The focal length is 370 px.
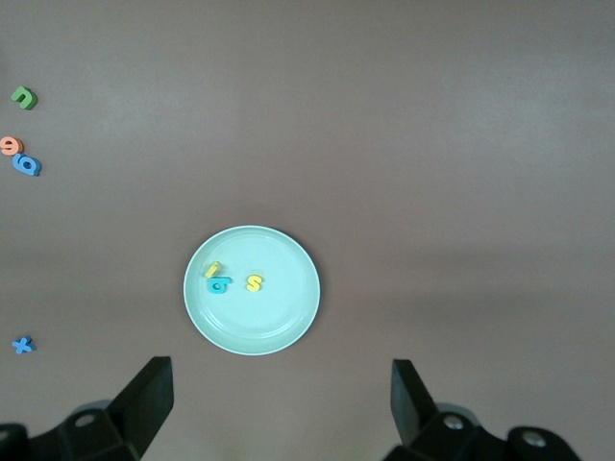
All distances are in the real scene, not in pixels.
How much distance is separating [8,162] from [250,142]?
0.353 meters

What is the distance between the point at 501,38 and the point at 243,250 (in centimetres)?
46.6

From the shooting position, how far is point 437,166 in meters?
0.536

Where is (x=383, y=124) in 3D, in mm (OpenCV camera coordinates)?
(105, -152, 525)

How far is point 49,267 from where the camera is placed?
56.1 centimetres

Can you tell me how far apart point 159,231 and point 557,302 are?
2.026ft

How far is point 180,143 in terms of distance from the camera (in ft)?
1.734

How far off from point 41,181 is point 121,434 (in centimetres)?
55.9

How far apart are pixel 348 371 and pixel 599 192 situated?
0.463 m

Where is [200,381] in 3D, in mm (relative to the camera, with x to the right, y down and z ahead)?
(-176, 241, 595)

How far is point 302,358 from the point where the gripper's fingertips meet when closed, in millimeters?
447

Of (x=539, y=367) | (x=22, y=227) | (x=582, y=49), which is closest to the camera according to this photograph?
(x=582, y=49)

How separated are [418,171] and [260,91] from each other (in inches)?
9.86

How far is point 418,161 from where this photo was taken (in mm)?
534

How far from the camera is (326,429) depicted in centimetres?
61.0

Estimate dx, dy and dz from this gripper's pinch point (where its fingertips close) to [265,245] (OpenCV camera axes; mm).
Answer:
(-54, -40, 384)

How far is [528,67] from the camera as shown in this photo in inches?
20.16

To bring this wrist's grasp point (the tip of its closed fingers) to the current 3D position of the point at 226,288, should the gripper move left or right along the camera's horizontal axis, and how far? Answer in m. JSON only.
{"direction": "left", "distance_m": 0.115}

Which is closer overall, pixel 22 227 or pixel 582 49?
pixel 582 49

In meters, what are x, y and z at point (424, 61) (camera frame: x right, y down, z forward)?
(0.158, -0.235, 0.510)

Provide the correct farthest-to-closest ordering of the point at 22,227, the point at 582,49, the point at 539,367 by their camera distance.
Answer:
1. the point at 539,367
2. the point at 22,227
3. the point at 582,49

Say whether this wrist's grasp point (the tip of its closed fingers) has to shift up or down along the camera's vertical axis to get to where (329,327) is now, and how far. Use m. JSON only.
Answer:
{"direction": "down", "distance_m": 0.088}

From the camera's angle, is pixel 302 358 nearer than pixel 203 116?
No

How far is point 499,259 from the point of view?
56.0 centimetres

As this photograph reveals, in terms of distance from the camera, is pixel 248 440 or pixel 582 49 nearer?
pixel 582 49

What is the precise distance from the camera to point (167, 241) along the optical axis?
21.82 inches

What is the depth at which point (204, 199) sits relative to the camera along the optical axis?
543 mm
